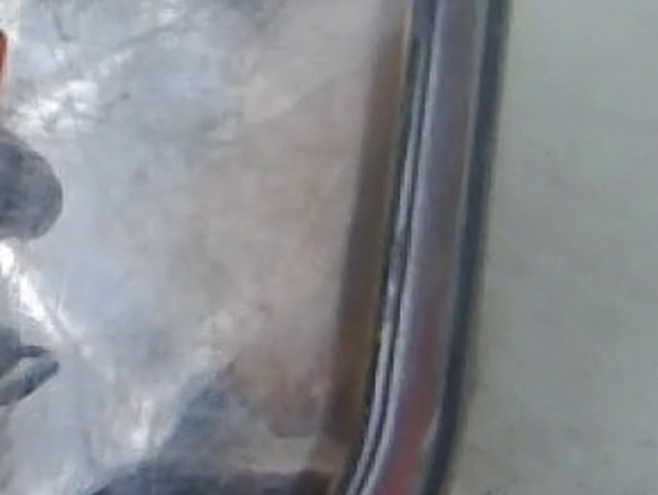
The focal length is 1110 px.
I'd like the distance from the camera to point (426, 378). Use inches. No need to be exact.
5 in
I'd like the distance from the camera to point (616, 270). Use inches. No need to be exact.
8 in
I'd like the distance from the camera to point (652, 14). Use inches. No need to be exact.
8 in
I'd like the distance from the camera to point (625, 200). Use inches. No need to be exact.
8 in
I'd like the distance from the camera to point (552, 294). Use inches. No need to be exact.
8 in
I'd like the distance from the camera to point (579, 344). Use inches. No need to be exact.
8 in
